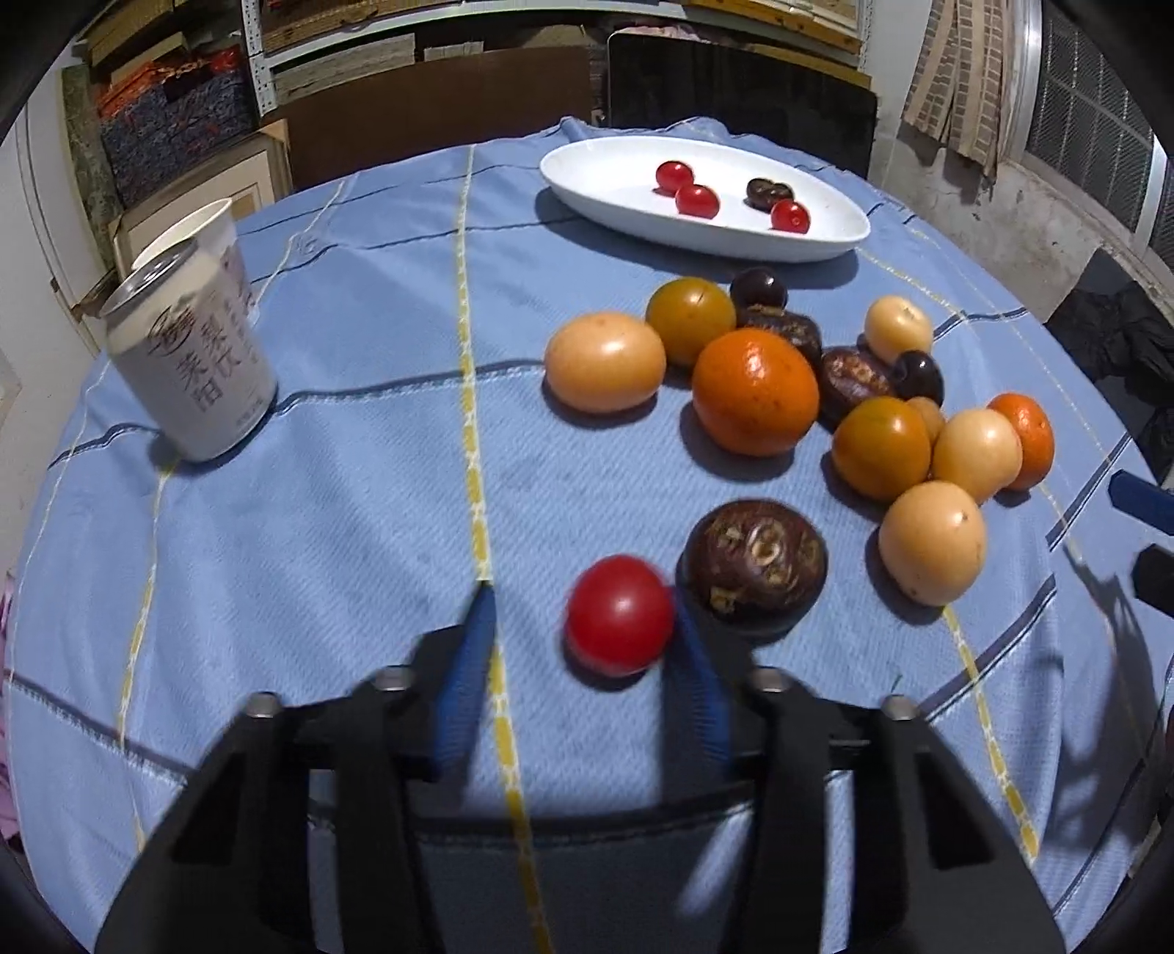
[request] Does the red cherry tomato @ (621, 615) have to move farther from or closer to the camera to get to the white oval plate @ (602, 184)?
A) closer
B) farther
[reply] B
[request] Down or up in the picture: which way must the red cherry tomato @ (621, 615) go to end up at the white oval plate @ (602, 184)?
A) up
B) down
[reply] A
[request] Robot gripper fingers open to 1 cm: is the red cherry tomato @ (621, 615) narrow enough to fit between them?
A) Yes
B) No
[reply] B
